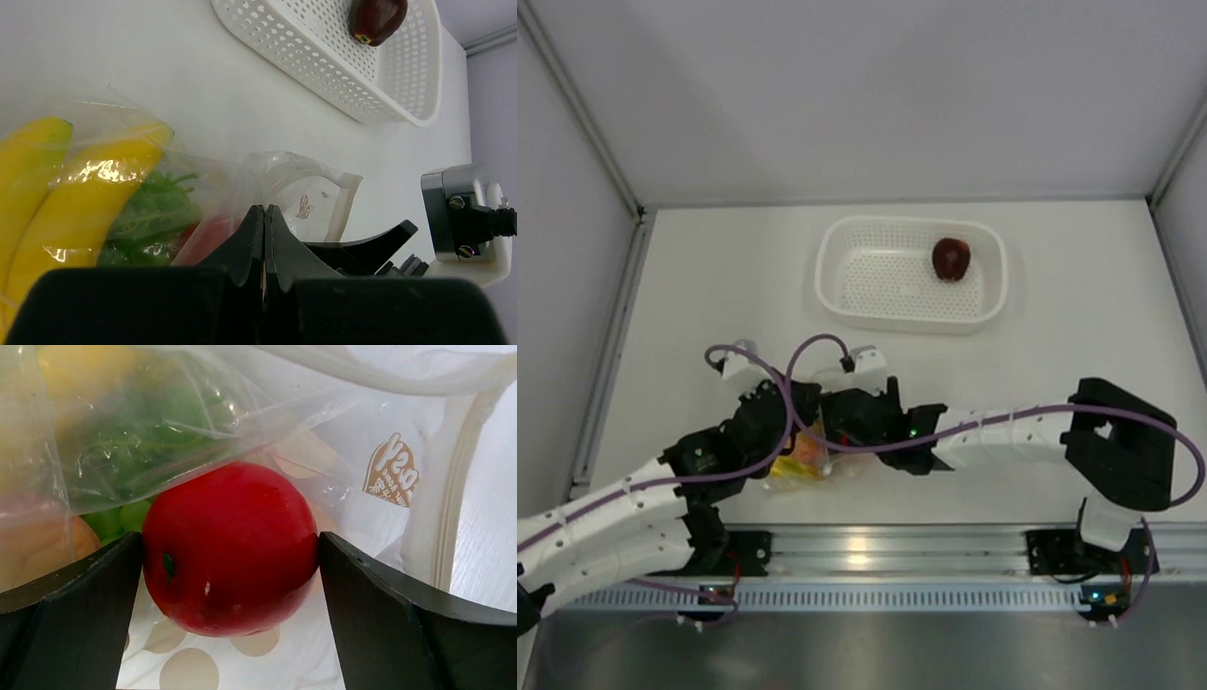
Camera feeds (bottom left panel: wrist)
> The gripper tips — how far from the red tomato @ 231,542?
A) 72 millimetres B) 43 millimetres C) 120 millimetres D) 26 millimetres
D
